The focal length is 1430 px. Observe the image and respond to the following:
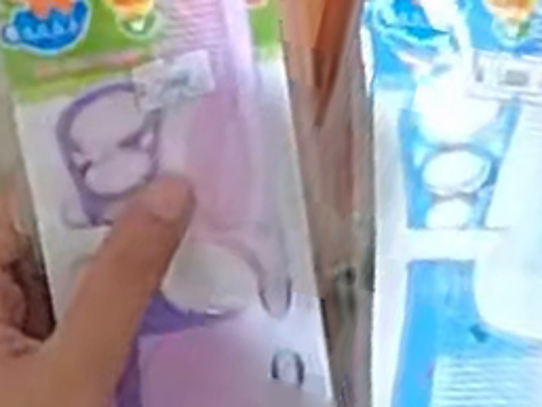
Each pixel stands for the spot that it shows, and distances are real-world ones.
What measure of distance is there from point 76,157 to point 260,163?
0.05 m

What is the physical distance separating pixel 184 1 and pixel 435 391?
123mm

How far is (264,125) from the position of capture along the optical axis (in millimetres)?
387

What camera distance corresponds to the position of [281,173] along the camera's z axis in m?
0.39

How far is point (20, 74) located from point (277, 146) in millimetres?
71

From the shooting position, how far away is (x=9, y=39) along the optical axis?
1.227ft

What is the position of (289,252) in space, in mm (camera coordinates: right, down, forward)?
(5, 14, 401)

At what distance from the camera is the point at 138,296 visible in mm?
372

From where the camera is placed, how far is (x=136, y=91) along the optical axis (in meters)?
0.38

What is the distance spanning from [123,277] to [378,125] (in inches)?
3.04

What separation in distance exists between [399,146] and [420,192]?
14mm

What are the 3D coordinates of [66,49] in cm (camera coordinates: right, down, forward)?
(-5.4, -4.1, 37.9)

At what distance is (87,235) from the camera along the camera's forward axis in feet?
1.28

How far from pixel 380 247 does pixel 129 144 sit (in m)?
0.07

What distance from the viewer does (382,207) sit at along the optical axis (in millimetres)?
373

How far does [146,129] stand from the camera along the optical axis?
38.2cm

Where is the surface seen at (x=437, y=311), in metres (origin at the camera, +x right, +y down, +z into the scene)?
(0.044, 0.028, 0.374)

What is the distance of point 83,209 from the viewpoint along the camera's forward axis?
1.271ft
